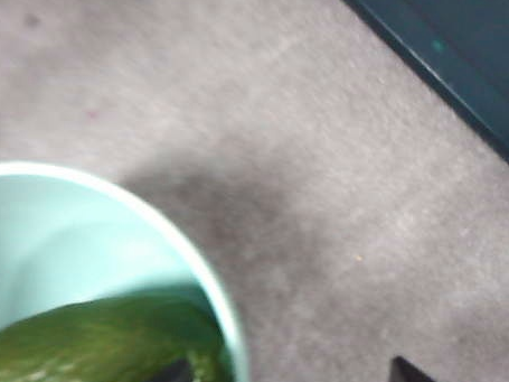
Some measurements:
measured fingertip distance to the pale teal bowl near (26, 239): 102 millimeters.
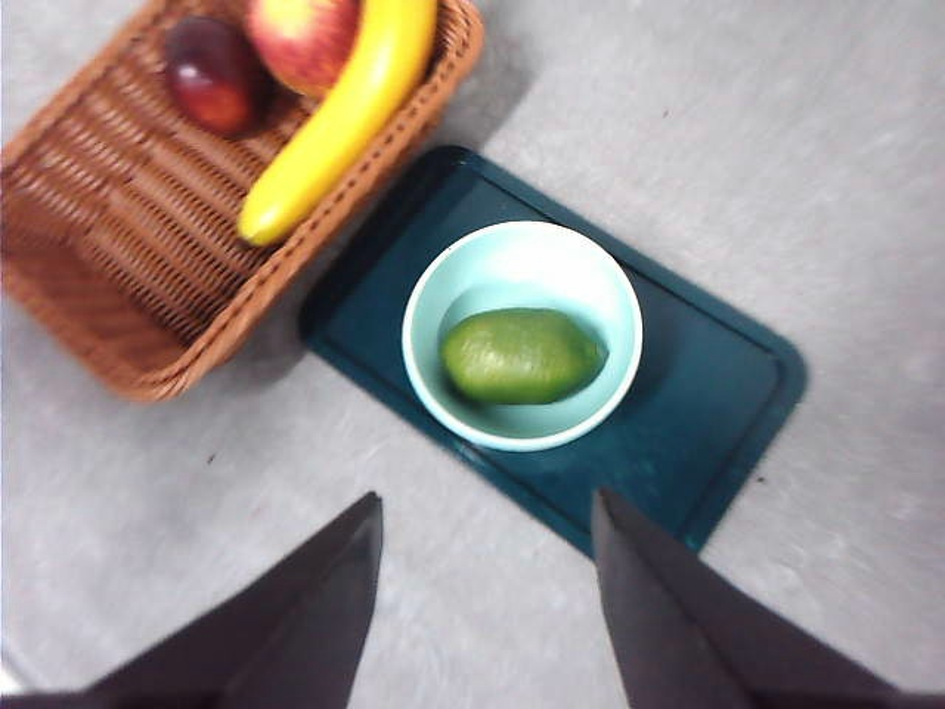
measured fingertip distance to the pale teal bowl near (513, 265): 262 millimeters.
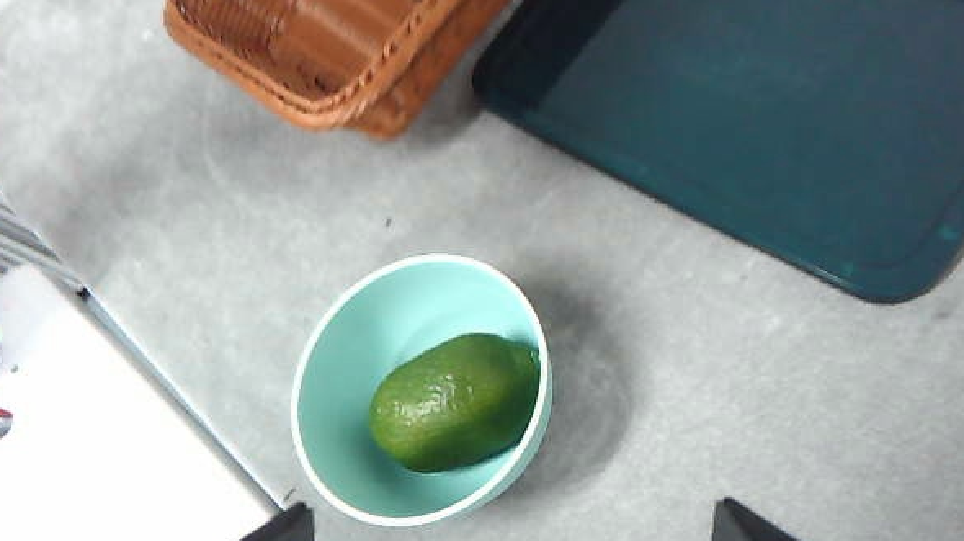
measured fingertip distance to the basket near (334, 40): 432 millimeters.
